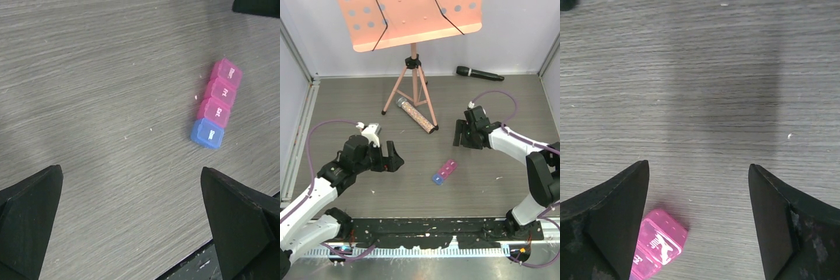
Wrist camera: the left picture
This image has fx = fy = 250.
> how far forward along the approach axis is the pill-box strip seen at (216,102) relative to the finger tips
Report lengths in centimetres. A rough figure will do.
16 centimetres.
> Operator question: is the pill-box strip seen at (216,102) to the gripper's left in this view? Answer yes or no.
No.
